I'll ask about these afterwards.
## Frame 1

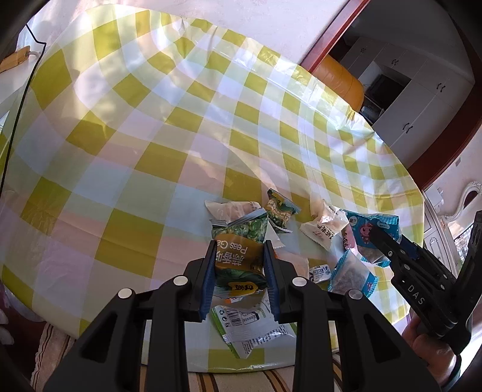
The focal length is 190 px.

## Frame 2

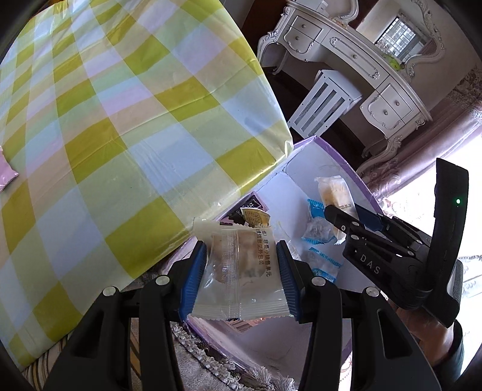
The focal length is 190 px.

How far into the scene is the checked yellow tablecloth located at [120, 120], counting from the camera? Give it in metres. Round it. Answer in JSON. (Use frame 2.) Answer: {"result_m": 0.14}
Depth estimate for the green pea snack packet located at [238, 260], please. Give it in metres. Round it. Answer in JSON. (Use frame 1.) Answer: {"result_m": 0.10}
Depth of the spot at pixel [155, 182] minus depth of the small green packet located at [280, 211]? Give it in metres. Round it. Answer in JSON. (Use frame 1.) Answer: {"result_m": -0.04}
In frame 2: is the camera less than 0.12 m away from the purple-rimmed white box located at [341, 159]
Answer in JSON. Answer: {"result": false}
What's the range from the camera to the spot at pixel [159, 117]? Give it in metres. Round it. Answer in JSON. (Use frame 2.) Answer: {"result_m": 0.16}
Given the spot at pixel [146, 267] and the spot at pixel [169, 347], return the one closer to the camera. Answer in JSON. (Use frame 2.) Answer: {"result": "spot at pixel [169, 347]"}
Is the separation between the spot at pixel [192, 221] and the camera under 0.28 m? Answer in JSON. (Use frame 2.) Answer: {"result": true}
